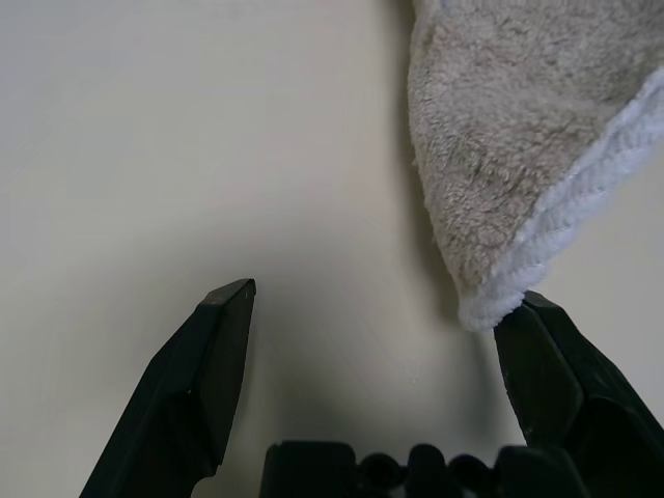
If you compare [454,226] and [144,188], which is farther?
[144,188]

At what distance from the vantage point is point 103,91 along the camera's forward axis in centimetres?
18.8

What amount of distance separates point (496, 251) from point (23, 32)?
0.25 meters

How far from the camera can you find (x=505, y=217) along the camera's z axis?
0.10m

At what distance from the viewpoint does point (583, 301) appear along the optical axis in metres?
0.14

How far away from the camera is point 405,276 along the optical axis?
0.14 metres

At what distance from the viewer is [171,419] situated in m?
0.07

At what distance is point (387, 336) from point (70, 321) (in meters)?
0.11

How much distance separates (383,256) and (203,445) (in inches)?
3.43

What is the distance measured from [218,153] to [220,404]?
0.381 feet

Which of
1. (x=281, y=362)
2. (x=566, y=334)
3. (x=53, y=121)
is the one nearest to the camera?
(x=566, y=334)

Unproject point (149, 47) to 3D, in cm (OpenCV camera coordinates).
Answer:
(-9.0, -10.3, 20.1)

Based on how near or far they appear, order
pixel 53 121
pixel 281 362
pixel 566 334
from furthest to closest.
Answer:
pixel 53 121, pixel 281 362, pixel 566 334

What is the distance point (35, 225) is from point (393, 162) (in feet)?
0.47

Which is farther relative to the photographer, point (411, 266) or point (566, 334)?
point (411, 266)

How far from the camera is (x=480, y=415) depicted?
0.13 metres

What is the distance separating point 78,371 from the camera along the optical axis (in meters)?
0.14

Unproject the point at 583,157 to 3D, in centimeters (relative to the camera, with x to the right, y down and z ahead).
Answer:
(5.2, -2.0, 8.3)

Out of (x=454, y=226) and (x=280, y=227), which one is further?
(x=280, y=227)

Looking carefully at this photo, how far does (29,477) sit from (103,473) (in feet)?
0.29

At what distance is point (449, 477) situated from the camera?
0.192 feet

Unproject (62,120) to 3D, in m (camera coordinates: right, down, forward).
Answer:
(-0.120, -0.060, 0.181)

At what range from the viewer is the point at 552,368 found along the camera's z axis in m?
0.08
